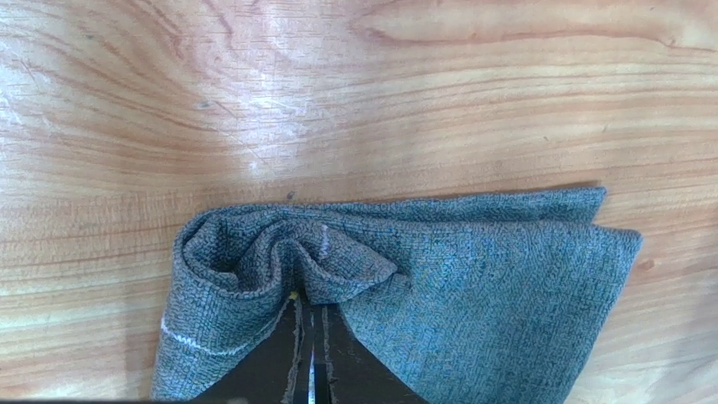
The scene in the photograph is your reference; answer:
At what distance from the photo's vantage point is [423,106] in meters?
0.154

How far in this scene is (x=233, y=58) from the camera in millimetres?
127

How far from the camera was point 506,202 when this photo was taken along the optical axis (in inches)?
7.05

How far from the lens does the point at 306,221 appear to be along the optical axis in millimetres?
150

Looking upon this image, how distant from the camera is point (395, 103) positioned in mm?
150

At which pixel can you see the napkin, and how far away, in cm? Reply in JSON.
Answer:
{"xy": [486, 309], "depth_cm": 18.0}

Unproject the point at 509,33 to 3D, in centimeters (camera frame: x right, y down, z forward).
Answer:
(4.1, -4.7, 15.5)

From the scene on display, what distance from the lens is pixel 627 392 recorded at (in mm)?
278

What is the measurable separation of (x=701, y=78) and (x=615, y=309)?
100mm

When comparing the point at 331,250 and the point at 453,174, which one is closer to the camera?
the point at 331,250

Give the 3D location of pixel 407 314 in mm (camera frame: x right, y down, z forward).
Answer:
(15, 36, 169)

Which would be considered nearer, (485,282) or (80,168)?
(80,168)

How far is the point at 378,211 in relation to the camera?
16.0 centimetres

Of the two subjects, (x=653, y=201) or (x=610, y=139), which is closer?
(x=610, y=139)

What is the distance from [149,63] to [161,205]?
0.118 feet

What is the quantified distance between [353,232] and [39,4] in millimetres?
94

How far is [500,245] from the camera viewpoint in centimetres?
17.0

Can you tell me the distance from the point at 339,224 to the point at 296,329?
0.048 meters
